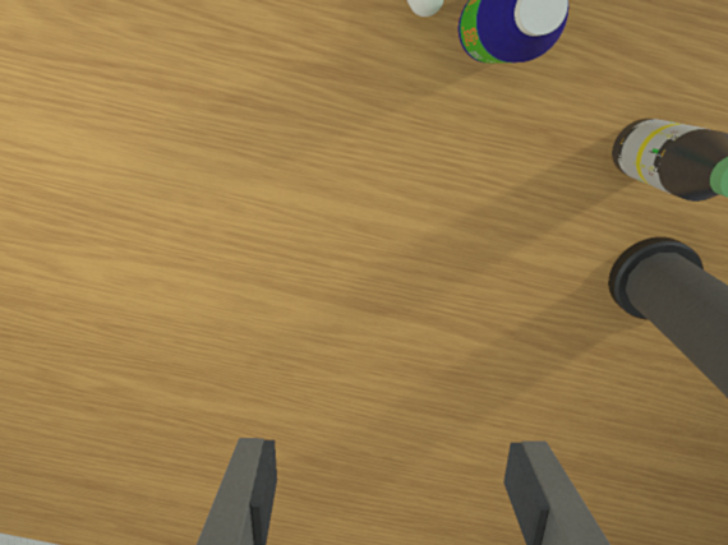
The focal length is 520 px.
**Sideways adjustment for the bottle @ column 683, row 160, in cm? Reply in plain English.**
With respect to the gripper tips, the lateral displacement of the bottle @ column 683, row 160 is 25.2 cm right.

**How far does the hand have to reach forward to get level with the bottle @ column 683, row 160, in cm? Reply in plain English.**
Along the tool axis, the bottle @ column 683, row 160 sits beyond the tool tip by 33.0 cm.

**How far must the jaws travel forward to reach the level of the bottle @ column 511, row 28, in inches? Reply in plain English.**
The bottle @ column 511, row 28 lies ahead of the gripper tips, along the gripper axis, by 12.6 in.

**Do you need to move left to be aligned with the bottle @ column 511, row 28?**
no

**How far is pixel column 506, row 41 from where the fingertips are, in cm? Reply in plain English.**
Straight-line range from the fingertips to pixel column 506, row 41: 35.8 cm.

